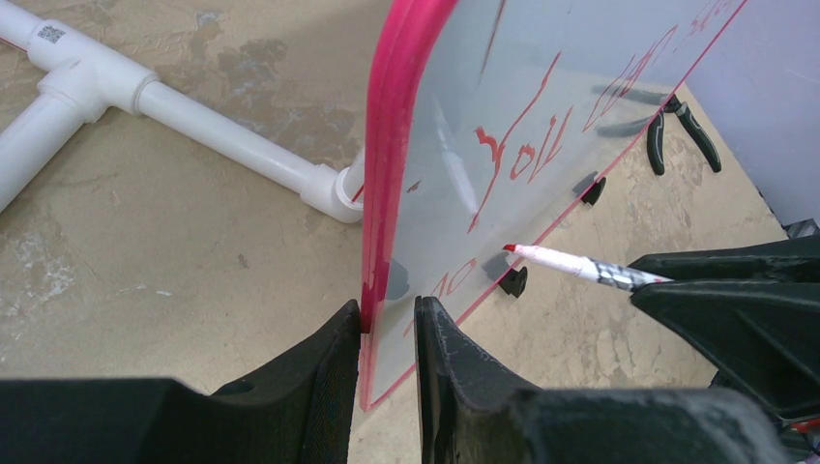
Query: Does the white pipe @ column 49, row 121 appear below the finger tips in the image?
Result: No.
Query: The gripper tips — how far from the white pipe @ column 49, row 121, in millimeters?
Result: Approx. 258 millimeters.
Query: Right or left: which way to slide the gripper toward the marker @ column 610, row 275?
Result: Right.
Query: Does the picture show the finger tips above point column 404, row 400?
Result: Yes.
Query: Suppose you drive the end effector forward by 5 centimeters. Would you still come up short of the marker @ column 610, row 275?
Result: No.
